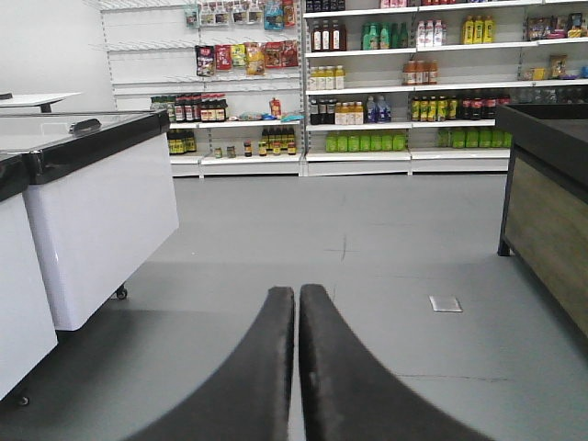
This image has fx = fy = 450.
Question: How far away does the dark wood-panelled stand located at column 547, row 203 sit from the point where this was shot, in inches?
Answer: About 67.7 inches.

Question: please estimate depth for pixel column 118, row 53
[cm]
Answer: It's 410.8 centimeters away.

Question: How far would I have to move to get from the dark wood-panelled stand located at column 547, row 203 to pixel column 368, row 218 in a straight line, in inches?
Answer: About 48.6 inches apart.

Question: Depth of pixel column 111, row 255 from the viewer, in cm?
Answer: That's 143.3 centimeters.

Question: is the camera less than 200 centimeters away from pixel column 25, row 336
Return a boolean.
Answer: True

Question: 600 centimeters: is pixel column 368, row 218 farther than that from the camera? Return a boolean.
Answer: False

